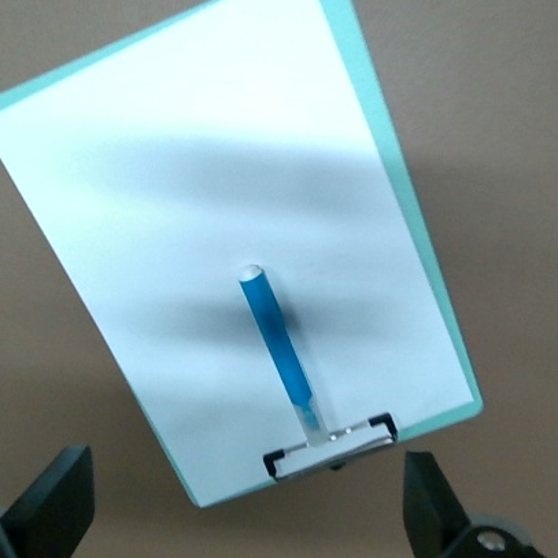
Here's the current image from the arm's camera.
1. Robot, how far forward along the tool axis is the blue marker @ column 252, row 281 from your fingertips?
17.2 centimetres
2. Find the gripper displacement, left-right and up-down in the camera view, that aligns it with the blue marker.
left: 1.0 centimetres / up: 3.3 centimetres
